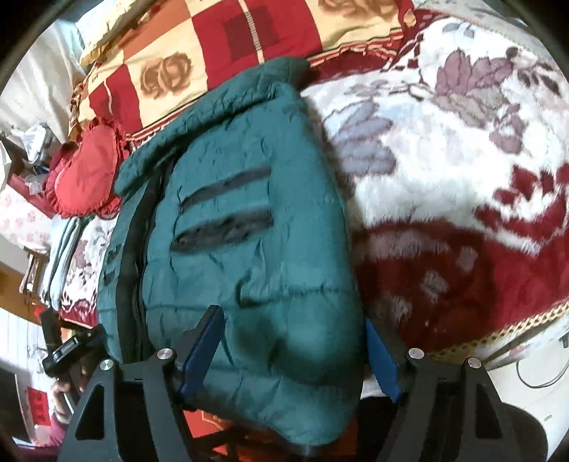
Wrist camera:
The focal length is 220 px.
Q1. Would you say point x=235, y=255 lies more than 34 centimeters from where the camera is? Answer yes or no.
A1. No

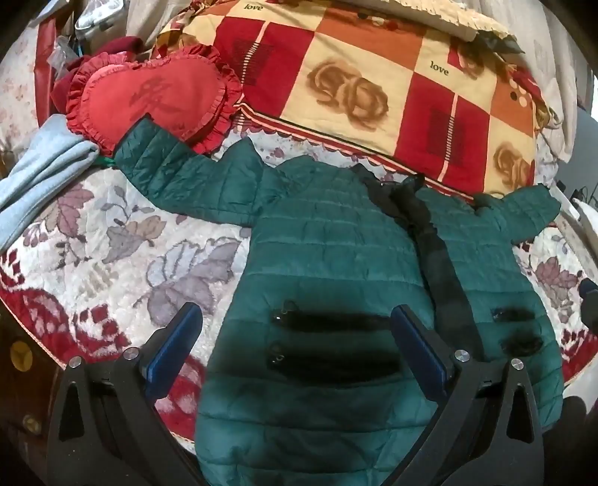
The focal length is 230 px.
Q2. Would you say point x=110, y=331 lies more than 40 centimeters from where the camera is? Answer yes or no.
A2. No

